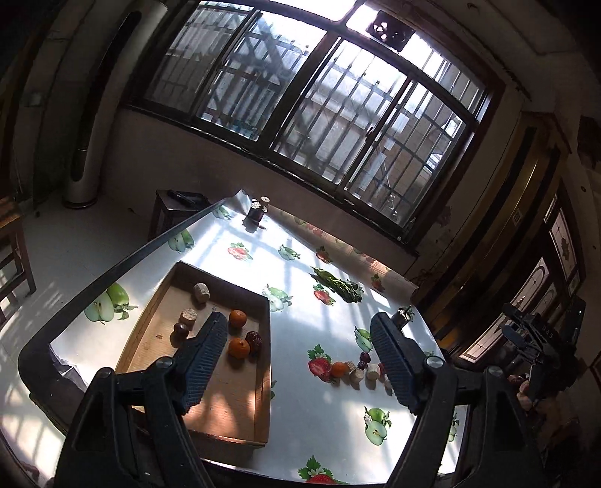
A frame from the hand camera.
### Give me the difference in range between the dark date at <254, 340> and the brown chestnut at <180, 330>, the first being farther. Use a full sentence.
Along the viewing axis, the dark date at <254, 340> lies beyond the brown chestnut at <180, 330> by 6.4cm.

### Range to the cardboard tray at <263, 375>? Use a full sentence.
Looking through the camera, the cardboard tray at <263, 375> is about 32.1cm away.

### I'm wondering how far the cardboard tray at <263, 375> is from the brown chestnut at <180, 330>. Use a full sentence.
The brown chestnut at <180, 330> and the cardboard tray at <263, 375> are 14.6cm apart.

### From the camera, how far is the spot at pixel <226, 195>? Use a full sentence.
Measured from the camera, the spot at pixel <226, 195> is 149.9cm away.

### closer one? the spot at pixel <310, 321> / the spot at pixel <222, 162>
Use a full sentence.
In the comparison between the spot at pixel <310, 321> and the spot at pixel <222, 162>, the closer to the camera is the spot at pixel <310, 321>.

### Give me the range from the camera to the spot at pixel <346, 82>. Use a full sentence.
The depth at the spot at pixel <346, 82> is 127.0cm.

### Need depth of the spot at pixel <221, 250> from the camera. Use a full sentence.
In camera coordinates, the spot at pixel <221, 250> has a depth of 58.7cm.

